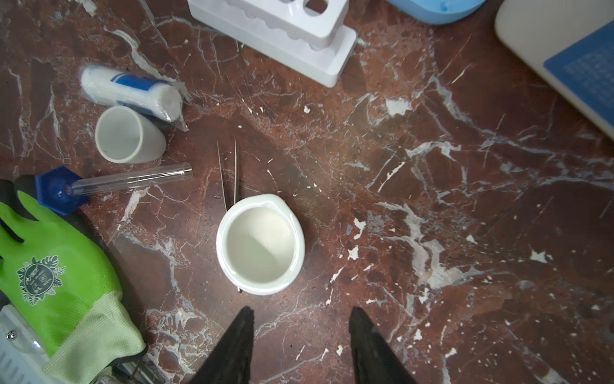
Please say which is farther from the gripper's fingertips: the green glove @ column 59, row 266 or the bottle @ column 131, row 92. The green glove.
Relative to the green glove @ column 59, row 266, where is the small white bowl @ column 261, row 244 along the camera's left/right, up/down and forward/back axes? 0.203 m to the right / 0.026 m up / 0.025 m back.
